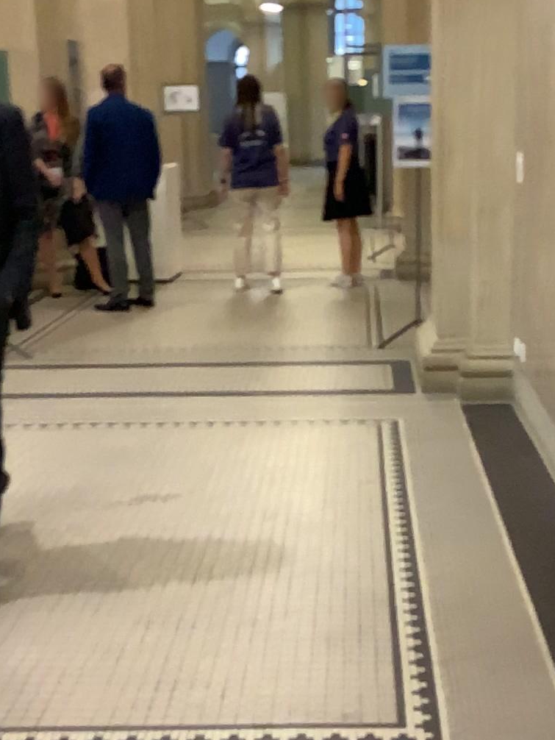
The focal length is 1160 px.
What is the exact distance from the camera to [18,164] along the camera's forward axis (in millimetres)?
3452

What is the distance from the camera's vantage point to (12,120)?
3.44 metres

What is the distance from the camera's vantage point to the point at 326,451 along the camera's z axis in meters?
4.90

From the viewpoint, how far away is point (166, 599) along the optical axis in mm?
3532

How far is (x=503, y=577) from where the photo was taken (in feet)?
11.7

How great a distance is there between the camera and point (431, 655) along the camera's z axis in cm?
309

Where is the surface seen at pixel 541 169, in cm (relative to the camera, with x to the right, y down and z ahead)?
(91, -69, 397)

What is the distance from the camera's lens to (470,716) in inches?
110

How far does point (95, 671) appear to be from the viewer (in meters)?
3.10

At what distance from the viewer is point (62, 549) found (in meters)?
3.95
